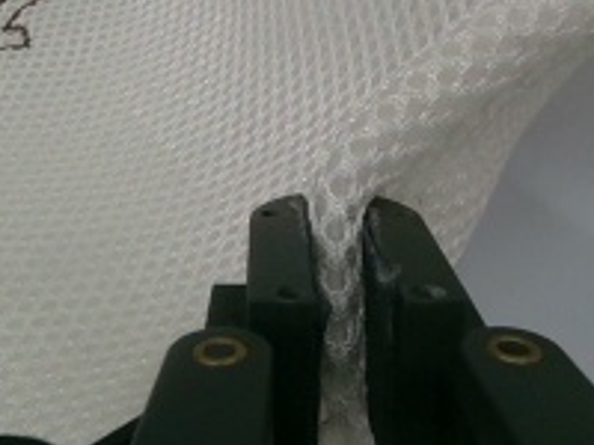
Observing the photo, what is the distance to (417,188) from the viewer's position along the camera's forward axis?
125 millimetres

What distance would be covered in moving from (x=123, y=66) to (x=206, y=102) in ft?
0.12

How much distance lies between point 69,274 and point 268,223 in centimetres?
9.3

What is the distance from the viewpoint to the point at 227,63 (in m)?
0.21

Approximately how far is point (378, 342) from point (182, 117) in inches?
5.54

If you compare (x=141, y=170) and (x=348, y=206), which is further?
(x=141, y=170)

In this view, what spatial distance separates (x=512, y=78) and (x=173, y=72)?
13.2cm

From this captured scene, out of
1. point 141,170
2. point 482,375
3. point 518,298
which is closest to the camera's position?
point 482,375

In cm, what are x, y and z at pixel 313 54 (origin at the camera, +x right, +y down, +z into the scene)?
(0.5, -5.1, 19.7)

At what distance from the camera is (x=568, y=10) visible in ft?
0.37

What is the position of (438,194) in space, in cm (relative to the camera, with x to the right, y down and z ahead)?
(2.8, -0.6, 13.1)

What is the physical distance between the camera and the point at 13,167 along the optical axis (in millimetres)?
207

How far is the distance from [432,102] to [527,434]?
66 mm

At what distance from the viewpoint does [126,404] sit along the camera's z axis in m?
0.15

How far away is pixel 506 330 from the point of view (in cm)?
7.8

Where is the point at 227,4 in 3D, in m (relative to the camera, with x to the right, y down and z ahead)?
(-0.024, -0.075, 0.223)

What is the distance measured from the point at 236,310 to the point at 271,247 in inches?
0.44

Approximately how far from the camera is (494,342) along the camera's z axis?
76mm

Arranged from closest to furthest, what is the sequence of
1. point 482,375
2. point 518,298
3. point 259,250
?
point 482,375 → point 259,250 → point 518,298

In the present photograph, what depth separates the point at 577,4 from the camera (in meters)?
0.11

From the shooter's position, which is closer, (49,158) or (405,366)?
(405,366)

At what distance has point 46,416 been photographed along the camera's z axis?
0.498 feet

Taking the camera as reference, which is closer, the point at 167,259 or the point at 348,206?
the point at 348,206
